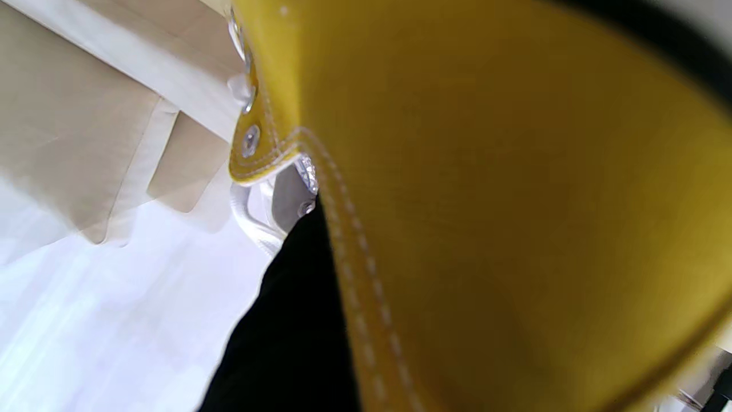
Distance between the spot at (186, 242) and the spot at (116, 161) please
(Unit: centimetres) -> 15.7
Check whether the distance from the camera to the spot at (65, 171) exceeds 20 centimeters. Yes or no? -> yes
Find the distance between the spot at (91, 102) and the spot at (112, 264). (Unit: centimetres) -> 24.5
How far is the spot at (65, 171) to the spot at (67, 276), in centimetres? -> 16.5
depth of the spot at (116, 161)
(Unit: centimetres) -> 46.3
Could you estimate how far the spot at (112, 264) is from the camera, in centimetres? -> 48.4
